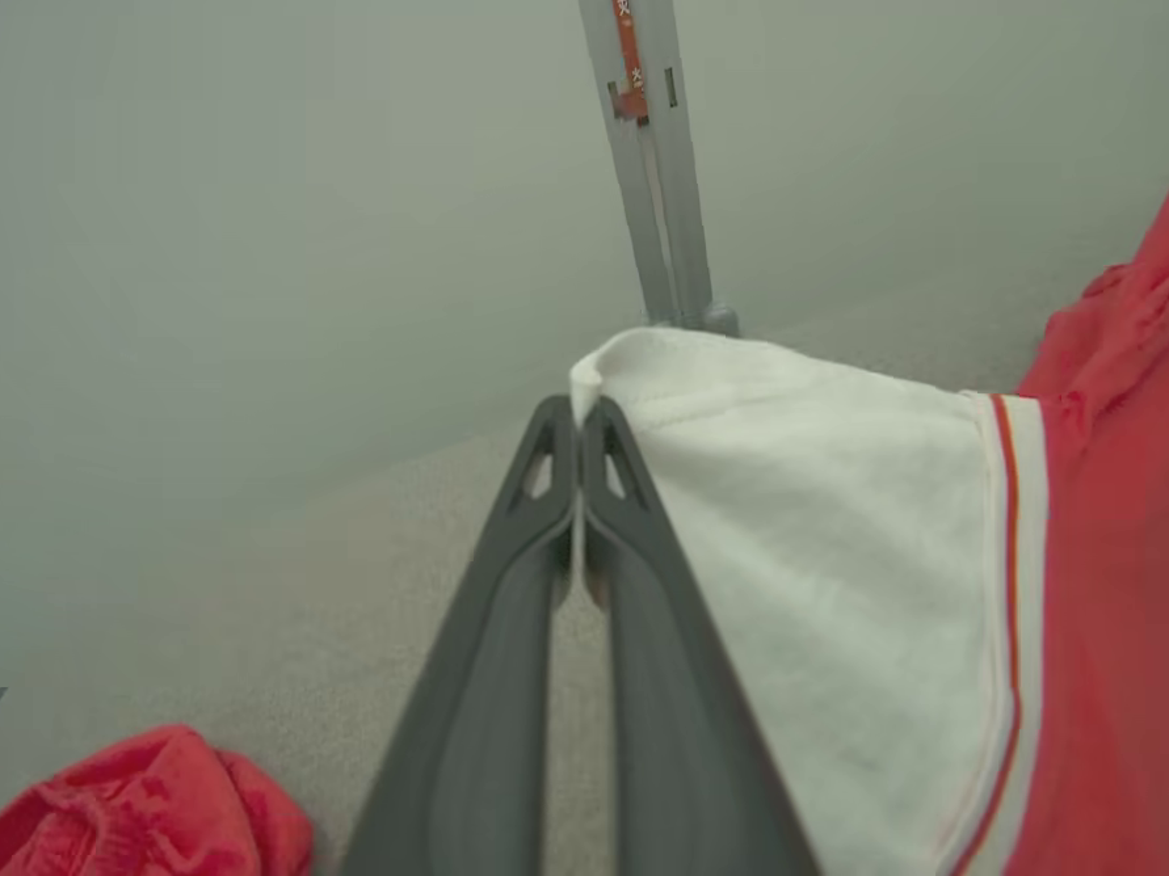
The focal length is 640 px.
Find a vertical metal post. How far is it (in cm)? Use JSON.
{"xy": [651, 130], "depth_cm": 63.3}
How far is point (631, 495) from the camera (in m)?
0.087
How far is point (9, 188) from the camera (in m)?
0.536
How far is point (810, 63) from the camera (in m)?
0.626
